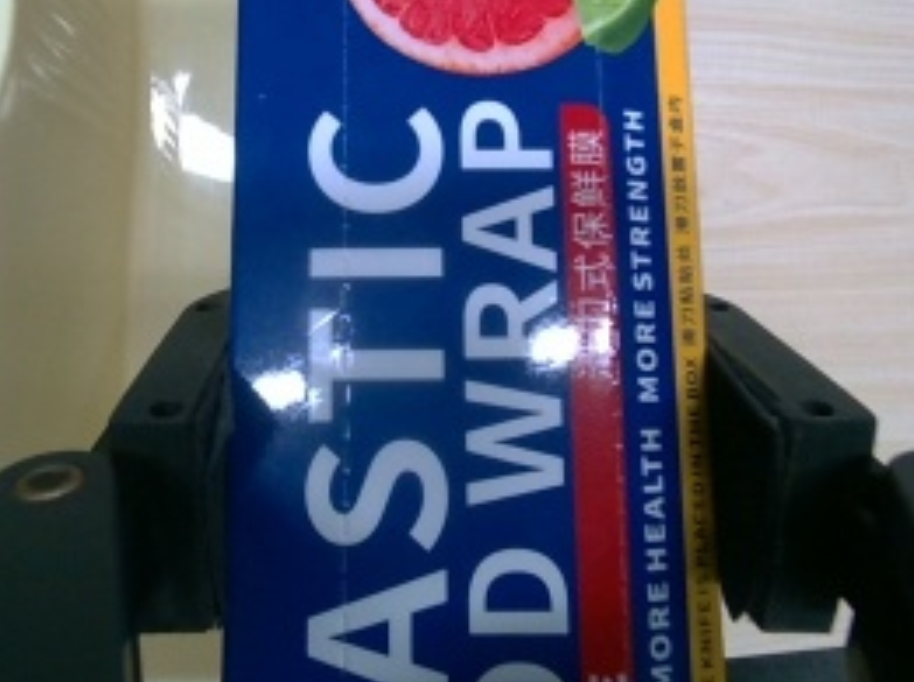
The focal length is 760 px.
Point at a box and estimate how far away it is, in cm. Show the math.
Position in the image: (474, 526)
Edge pixels: (236, 293), (702, 293)
Size in pixels = 702 - 236 = 466 px
Physical size ≈ 5.2 cm
Depth = focal length × physical size / size in pixels = 760 × 5.2 / 466 = 8.5 cm
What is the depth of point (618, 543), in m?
0.081
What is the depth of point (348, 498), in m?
0.081
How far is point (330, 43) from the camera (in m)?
0.088
